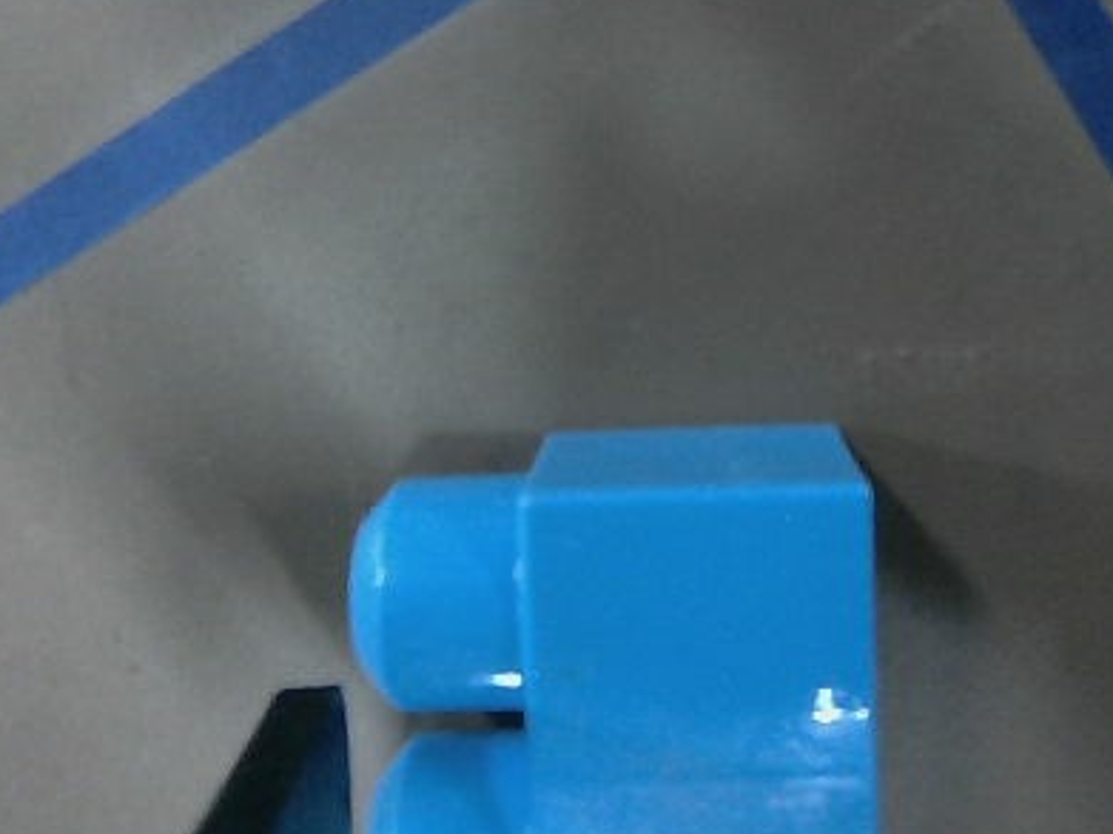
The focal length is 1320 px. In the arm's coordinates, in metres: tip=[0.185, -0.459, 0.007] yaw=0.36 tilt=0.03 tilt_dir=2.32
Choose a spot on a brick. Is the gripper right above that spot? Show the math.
Brick: at (636, 693)
Spot straight below the gripper: (758, 710)
Error right in the picture ≈ -0.014 m
Error up in the picture ≈ 0.011 m
Picture right, in the arm's axes = (cos(yaw), sin(yaw)) = (cos(0.36), sin(0.36)) = (0.936, 0.352)
Picture up, in the arm's axes = (-sin(yaw), cos(yaw)) = (-0.352, 0.936)
Move = error right · picture right + error up · picture up = -0.014 · (0.936, 0.352) + 0.011 · (-0.352, 0.936) = (-0.017, 0.005) m
Target = tip + move = (0.185, -0.459) + (-0.017, 0.005) = (0.168, -0.454) m
Length of the move = √((-0.017)² + 0.005²) = 0.018 m
Lined up (within 0.02 m)? 0.018 < 0.02, so yes
